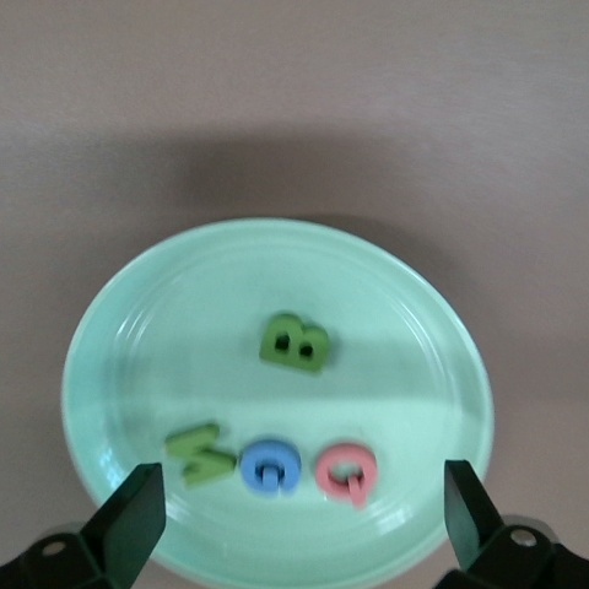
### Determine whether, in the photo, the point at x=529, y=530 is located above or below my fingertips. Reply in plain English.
The point at x=529, y=530 appears below the fingertips in the photo.

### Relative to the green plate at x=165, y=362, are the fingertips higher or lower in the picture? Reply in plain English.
In the picture, the fingertips appear lower than the green plate at x=165, y=362.

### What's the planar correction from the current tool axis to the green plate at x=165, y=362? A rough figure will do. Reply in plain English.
Translate 3 in left and 1 in up.

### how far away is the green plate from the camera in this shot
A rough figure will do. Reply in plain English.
Depth: 9 in.

